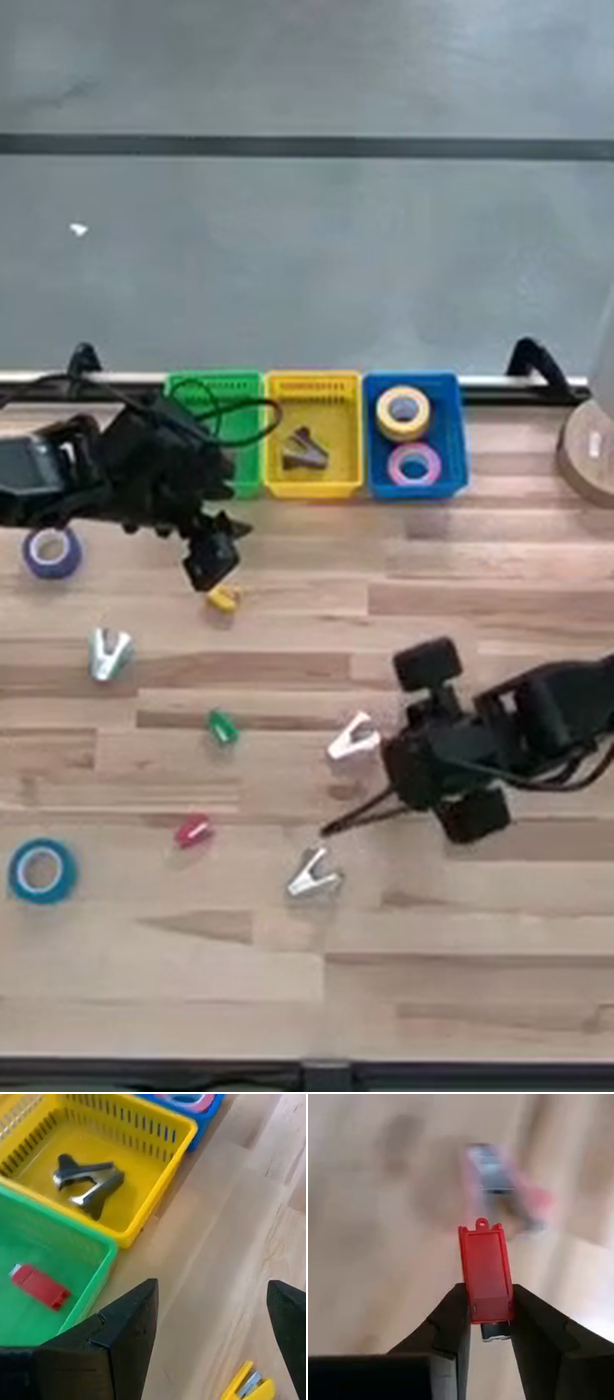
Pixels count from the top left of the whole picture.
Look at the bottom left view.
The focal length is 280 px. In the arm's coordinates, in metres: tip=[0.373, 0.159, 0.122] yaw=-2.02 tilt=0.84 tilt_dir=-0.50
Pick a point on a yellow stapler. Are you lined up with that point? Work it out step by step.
Yellow stapler: pixel (250, 1382)
Spot straight below the gripper: (194, 1344)
Error right in the picture ~ 0.038 m
Error up in the picture ~ -0.026 m
Picture right, in the arm's axes = (cos(yaw), sin(yaw)) = (cos(-2.02), sin(-2.02)) = (-0.434, -0.901)
Picture up, in the arm's axes = (-sin(yaw), cos(yaw)) = (0.901, -0.434)
Move = error right * picture right + error up * picture up = 0.038 * (-0.434, -0.901) + (-0.026) * (0.901, -0.434) = (-0.040, -0.023) m
New position = tip + move = (0.373, 0.159) + (-0.040, -0.023) = (0.333, 0.136) m
Length of the move = sqrt((-0.040)**2 + (-0.023)**2) = 0.046 m
Lined up (within 0.02 m)? 0.046 >= 0.02, so no
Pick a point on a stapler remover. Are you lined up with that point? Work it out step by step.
Stapler remover: pixel (107, 1184)
Spot straight below the gripper: (194, 1344)
Error right in the picture ~ -0.077 m
Error up in the picture ~ 0.125 m
Picture right, in the arm's axes = (cos(yaw), sin(yaw)) = (cos(-2.02), sin(-2.02)) = (-0.434, -0.901)
Picture up, in the arm's axes = (-sin(yaw), cos(yaw)) = (0.901, -0.434)
Move = error right * picture right + error up * picture up = -0.077 * (-0.434, -0.901) + 0.125 * (0.901, -0.434) = (0.146, 0.015) m
New position = tip + move = (0.373, 0.159) + (0.146, 0.015) = (0.519, 0.174) m
Length of the move = sqrt(0.146**2 + 0.015**2) = 0.147 m
Lined up (within 0.02 m)? 0.147 >= 0.02, so no
